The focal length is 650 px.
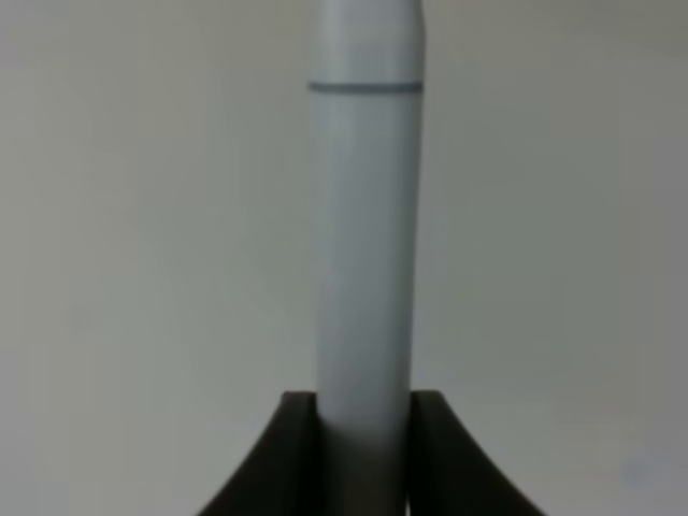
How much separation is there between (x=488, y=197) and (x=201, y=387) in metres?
0.145

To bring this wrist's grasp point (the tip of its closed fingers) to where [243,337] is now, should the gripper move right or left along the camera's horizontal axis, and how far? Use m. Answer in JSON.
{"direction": "left", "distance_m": 0.046}

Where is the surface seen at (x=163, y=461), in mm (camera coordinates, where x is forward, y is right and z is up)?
(93, -25, -29)

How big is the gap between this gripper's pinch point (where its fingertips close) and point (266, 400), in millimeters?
161

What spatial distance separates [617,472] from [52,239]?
0.845 feet

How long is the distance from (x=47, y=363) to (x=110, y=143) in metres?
0.099

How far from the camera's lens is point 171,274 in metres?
0.278

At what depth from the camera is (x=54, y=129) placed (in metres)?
0.285

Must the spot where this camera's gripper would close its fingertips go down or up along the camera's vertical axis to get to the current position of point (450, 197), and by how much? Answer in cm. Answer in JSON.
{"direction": "up", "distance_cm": 5.8}

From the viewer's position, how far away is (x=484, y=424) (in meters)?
0.268

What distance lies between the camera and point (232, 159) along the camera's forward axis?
0.279m

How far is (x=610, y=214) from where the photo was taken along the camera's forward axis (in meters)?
0.266

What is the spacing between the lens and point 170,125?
0.282m

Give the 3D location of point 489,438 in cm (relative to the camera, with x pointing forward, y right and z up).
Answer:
(26.7, 6.1, -7.2)

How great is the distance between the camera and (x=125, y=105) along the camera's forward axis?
0.283m

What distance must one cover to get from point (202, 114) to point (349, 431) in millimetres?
213

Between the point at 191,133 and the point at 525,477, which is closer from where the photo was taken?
the point at 525,477

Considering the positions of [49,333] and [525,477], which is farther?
[49,333]

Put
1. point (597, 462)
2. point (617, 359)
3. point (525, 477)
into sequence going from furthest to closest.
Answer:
point (617, 359), point (525, 477), point (597, 462)

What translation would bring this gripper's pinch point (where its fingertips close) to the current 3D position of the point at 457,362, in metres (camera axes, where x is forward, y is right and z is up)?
(0.148, 0.043, -0.011)

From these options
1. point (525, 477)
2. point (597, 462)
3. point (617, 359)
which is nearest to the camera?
point (597, 462)

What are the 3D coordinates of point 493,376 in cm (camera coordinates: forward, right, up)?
(26.7, 6.3, -4.7)

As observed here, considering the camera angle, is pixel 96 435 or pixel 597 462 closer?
pixel 597 462

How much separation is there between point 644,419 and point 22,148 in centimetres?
28.6

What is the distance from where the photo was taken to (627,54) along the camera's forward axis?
0.871ft

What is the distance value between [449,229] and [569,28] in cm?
9.5

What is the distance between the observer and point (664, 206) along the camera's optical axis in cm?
26.5
